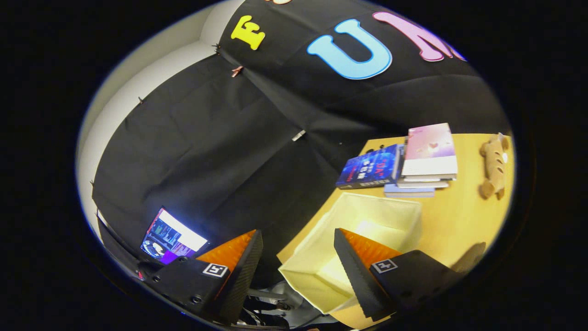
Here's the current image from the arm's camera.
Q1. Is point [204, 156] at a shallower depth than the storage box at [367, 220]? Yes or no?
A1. No

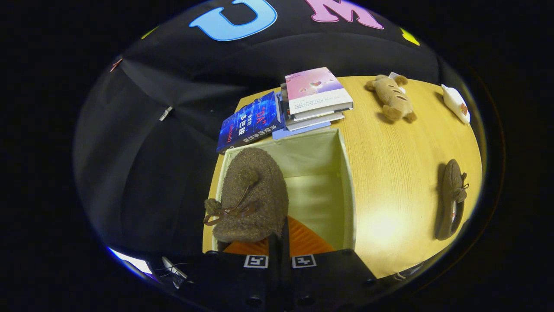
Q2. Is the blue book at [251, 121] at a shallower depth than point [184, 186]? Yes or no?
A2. Yes

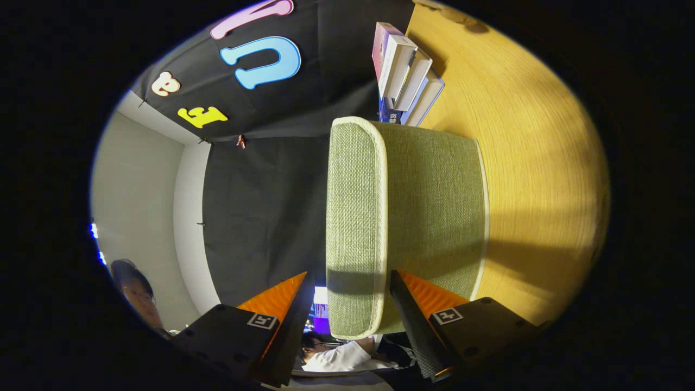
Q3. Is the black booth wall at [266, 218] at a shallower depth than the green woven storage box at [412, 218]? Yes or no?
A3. No

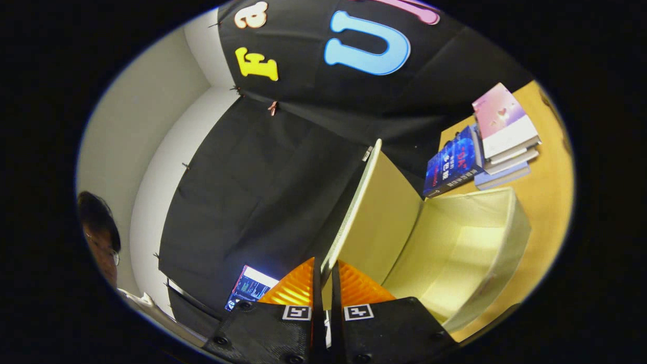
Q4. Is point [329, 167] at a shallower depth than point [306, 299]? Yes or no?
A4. No

